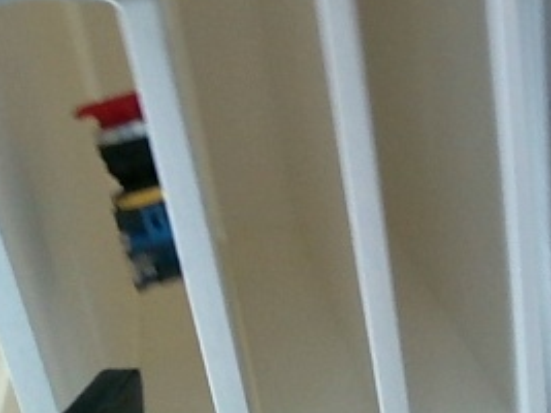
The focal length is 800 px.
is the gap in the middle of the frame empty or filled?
It looks empty.
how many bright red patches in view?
Just one
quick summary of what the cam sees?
A blurry, tilted view of what looks like a shelf unit with white edges and a beige interior, a few colourful items on the left and a dark shape at the bottom left.
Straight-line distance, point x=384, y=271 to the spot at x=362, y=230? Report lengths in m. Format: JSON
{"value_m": 0.022}
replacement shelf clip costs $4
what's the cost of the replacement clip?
The replacement shelf clip costs $4.
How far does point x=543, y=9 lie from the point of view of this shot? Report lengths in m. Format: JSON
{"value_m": 0.289}
